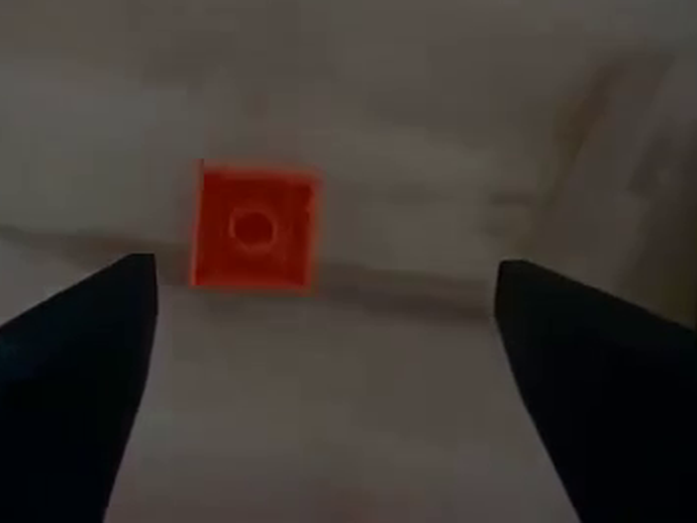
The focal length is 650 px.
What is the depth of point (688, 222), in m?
0.202
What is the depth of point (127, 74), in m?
0.186
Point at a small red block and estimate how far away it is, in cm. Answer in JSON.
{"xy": [256, 226], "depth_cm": 17.2}
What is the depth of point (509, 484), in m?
0.206
